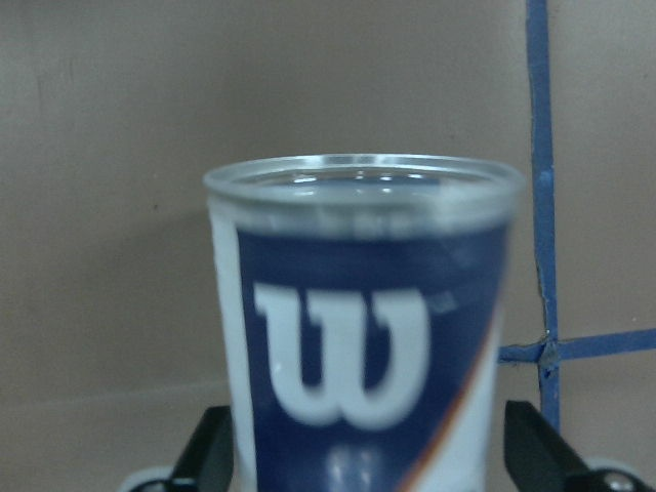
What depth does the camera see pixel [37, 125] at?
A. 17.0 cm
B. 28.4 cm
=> A.
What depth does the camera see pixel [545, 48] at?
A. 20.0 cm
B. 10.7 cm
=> A.
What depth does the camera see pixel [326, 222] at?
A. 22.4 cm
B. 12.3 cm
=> B.
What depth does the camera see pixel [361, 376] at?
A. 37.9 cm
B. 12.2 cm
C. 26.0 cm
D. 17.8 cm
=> B.
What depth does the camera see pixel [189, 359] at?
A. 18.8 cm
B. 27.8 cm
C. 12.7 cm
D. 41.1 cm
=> A.
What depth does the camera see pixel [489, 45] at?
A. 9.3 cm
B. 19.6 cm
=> B.
